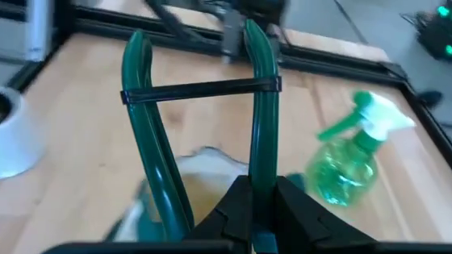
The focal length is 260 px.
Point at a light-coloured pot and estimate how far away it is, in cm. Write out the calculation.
Pixel: (12, 145)
Endpoints: (12, 89), (12, 176)
Size in pixels = 176 − 89 = 87 px
Physical size ≈ 9.8 cm
Distance from the camera = focal length × physical size ÷ size in pixels = 260 × 9.8 ÷ 87 = 29.3 cm
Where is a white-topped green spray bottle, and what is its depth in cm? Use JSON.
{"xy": [342, 169], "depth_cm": 33.6}
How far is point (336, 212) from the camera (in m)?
0.355
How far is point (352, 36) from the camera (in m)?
2.798
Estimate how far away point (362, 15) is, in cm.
325.9
